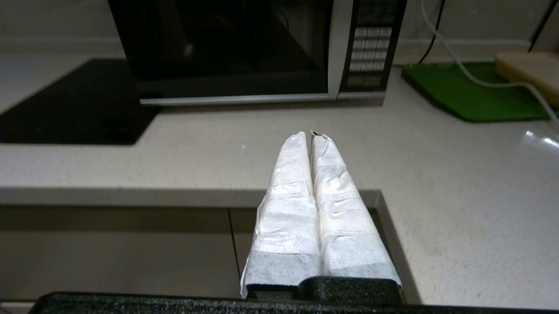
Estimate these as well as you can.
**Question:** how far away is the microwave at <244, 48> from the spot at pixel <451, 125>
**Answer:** Approximately 42.1 cm.

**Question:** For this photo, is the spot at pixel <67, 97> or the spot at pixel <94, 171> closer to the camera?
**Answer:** The spot at pixel <94, 171>.

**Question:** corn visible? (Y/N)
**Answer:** N.

